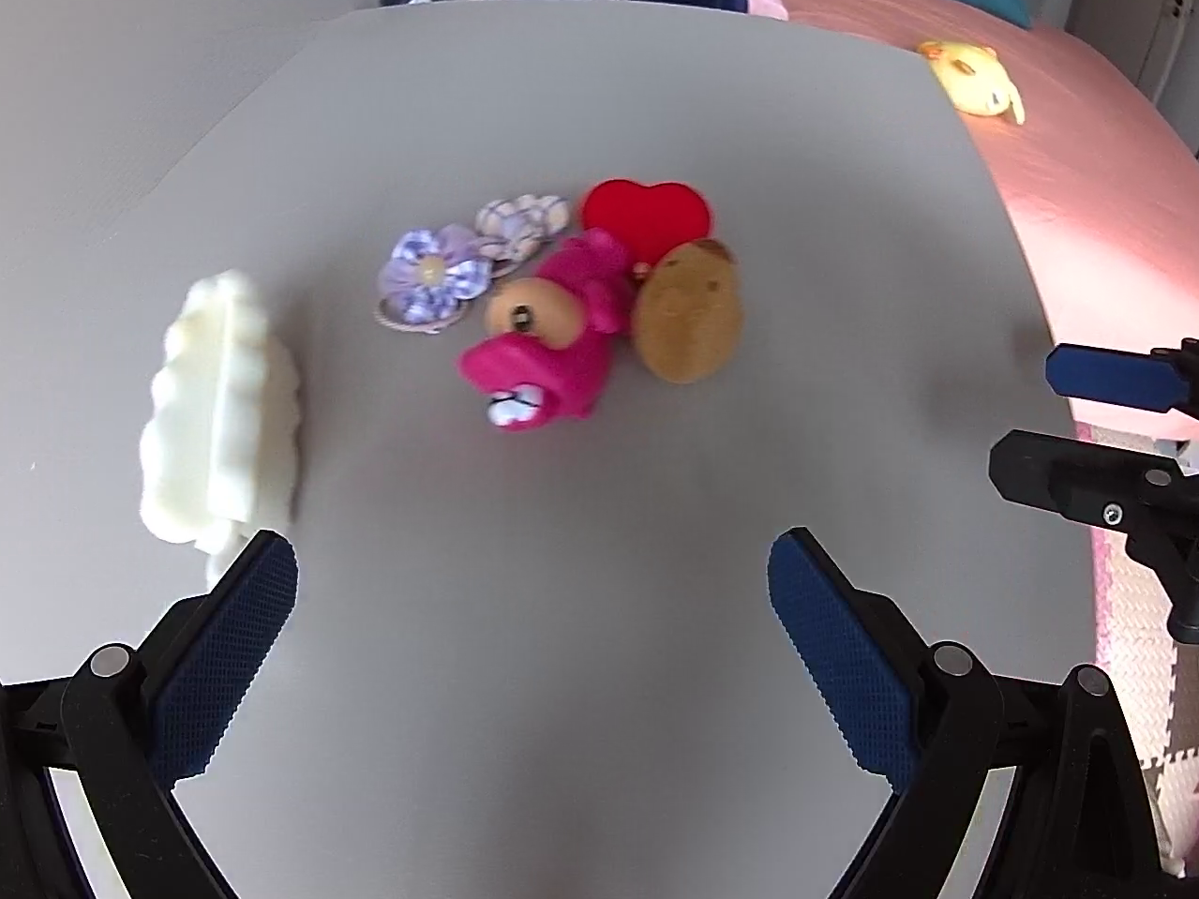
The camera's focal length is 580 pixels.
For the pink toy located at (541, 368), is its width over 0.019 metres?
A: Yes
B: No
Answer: A
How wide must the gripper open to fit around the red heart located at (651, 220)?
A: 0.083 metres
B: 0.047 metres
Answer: B
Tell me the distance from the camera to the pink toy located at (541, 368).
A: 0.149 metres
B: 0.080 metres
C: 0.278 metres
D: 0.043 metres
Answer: A
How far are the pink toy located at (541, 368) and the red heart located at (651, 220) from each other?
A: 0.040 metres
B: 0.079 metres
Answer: B
